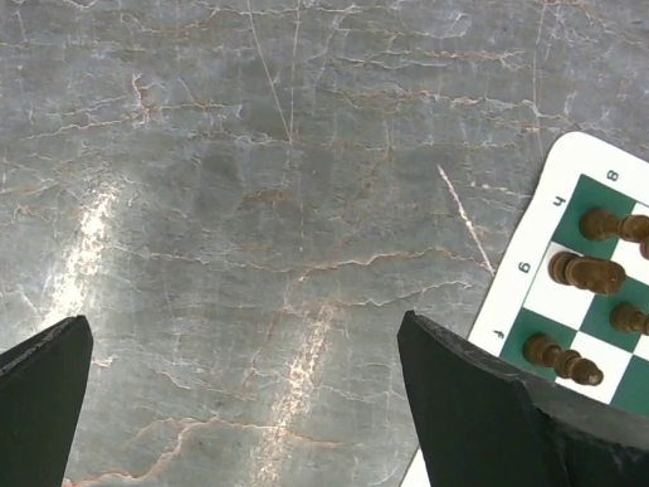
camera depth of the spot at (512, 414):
93 mm
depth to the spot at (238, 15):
247 mm
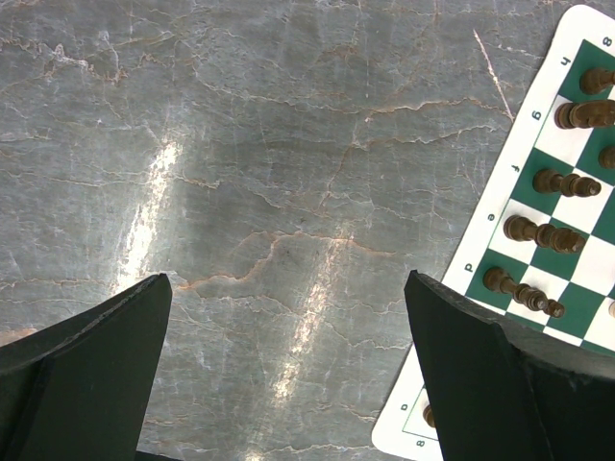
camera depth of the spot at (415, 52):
256 mm
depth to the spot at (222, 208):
252 mm
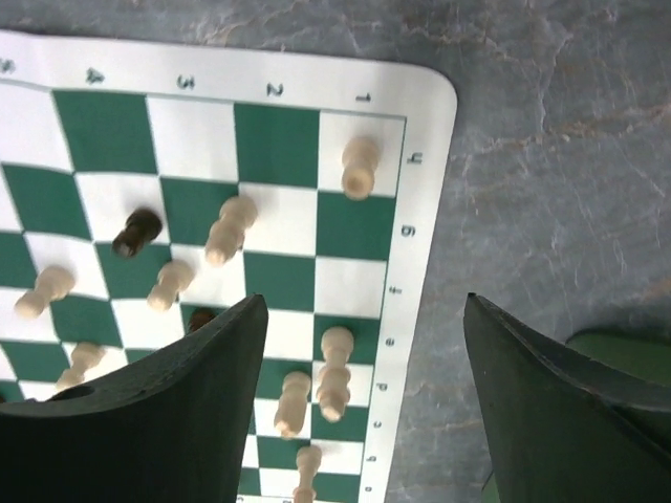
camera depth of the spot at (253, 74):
189 mm
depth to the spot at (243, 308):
131 mm
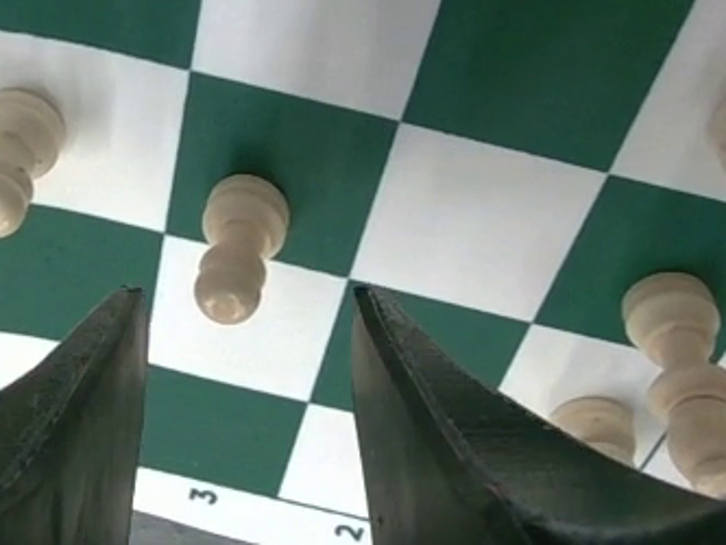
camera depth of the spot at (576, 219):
173 mm
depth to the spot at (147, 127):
165 mm
